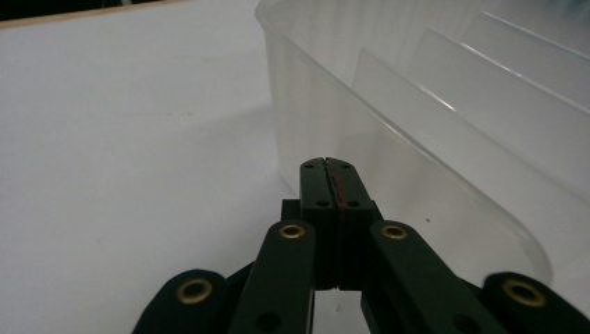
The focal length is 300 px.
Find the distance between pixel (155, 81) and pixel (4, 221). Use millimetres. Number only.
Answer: 129
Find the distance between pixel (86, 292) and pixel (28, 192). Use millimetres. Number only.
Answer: 72
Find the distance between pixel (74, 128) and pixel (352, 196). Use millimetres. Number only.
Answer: 193
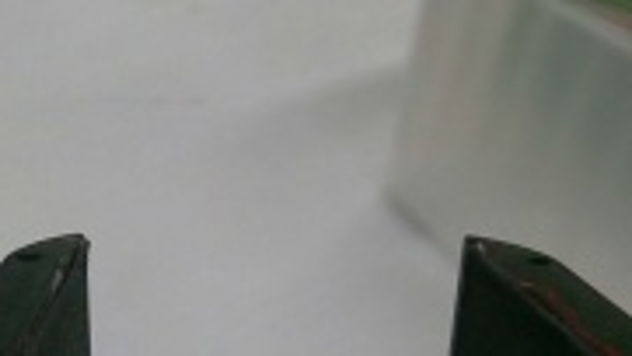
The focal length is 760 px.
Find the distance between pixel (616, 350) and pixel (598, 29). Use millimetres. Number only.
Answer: 125
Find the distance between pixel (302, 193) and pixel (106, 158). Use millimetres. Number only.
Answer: 67
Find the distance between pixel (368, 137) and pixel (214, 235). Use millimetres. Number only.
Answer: 81
